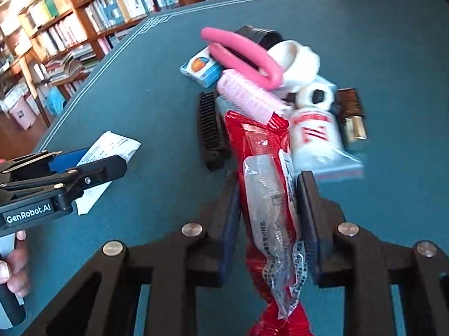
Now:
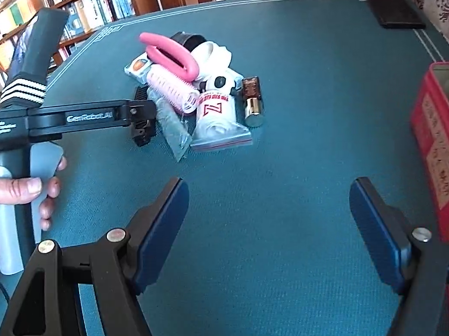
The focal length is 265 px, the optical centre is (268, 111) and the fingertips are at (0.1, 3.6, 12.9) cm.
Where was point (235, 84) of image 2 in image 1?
[333, 98]
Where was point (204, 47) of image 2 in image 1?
[282, 47]
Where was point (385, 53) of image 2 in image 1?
out of view
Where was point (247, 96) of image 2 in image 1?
[348, 114]
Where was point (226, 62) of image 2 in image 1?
[315, 68]
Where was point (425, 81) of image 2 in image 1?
out of view
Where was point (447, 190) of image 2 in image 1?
out of view
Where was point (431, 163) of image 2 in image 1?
out of view
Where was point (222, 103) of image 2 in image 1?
[326, 125]
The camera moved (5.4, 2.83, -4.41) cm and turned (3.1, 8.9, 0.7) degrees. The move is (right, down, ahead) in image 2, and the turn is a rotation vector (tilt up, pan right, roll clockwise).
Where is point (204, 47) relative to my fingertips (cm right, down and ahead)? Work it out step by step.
Same point in image 1: (282, 47)
Lens distortion: too large to triangulate
Depth ≈ 32.0 cm
Right of the camera ≈ -8.2 cm
Down from the camera ≈ -8.2 cm
From the fingertips = (right, down, depth) − fingertips = (-8.2, -8.2, 32.0) − (0.1, 3.6, 12.9) = (-8.3, -11.8, 19.1) cm
Between the fingers? no
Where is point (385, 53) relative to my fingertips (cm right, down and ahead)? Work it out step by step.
Same point in image 1: out of view, so can't triangulate
Depth ≈ 31.9 cm
Right of the camera ≈ 15.3 cm
Down from the camera ≈ -7.6 cm
From the fingertips = (right, down, depth) − fingertips = (15.3, -7.6, 31.9) − (0.1, 3.6, 12.9) = (15.2, -11.2, 19.0) cm
Between the fingers? no
